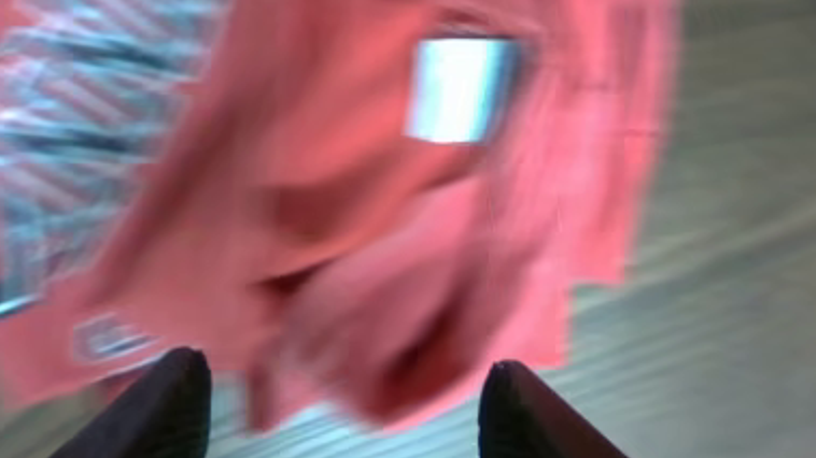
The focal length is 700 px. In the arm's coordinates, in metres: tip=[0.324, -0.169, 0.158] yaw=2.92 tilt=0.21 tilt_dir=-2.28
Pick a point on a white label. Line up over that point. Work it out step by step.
White label: at (461, 63)
Going straight down, the gripper lands at: (310, 153)
Offset right in the image ≈ 0.042 m
Offset up in the image ≈ 0.027 m
Image right, in the arm's axes = (cos(yaw), sin(yaw)) = (cos(2.92), sin(2.92)) = (-0.976, 0.220)
Image up, in the arm's axes = (-sin(yaw), cos(yaw)) = (-0.220, -0.976)
Move = offset right * image right + offset up * image up = 0.042 * (-0.976, 0.220) + 0.027 * (-0.220, -0.976) = (-0.047, -0.017) m
Target = tip + move = (0.324, -0.169) + (-0.047, -0.017) = (0.277, -0.186) m
Length of the move = sqrt((-0.047)^2 + (-0.017)^2) = 0.050 m
Lined up before moving (within 0.02 m)? 0.050 >= 0.02, so no
